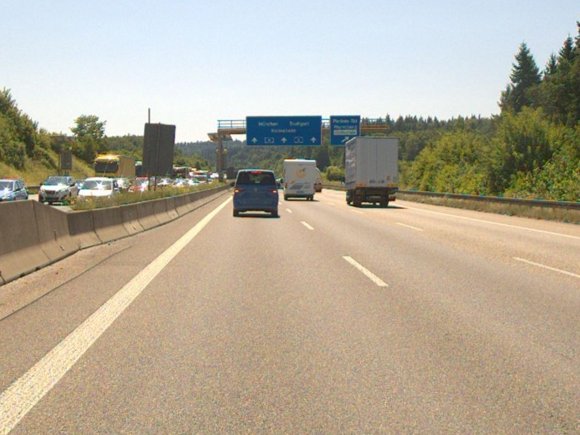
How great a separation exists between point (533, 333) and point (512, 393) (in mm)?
3175

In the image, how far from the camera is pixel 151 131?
1674 inches

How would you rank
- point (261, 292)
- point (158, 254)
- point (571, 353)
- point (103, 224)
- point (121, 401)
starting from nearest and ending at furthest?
point (121, 401), point (571, 353), point (261, 292), point (158, 254), point (103, 224)

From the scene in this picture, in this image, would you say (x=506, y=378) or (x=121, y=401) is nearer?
(x=121, y=401)

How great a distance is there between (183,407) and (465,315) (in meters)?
5.90

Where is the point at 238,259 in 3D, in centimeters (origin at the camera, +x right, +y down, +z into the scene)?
(-101, 77, 2060)

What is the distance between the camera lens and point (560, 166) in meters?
59.2

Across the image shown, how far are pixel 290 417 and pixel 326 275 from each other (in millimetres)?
10257

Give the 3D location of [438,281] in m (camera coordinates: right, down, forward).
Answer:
(2.32, 0.94, 16.51)

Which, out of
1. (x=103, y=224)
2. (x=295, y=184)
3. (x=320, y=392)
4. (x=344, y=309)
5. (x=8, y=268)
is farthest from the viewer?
(x=295, y=184)

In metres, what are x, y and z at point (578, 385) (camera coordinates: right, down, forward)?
(2.24, 1.24, 8.25)

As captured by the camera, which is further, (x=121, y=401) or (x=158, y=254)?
(x=158, y=254)

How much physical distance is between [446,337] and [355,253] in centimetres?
1188

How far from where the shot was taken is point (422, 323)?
11.6 meters

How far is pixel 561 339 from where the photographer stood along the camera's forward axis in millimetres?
10562

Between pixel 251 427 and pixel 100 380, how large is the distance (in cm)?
192

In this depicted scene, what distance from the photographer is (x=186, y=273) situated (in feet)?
57.1

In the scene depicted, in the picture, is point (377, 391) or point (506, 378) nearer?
point (377, 391)

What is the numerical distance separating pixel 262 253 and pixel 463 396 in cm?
1450

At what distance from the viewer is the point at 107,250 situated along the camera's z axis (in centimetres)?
2242

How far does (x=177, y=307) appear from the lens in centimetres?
1279

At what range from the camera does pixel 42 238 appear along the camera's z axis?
1890 cm

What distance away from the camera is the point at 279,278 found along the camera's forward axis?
1679 cm
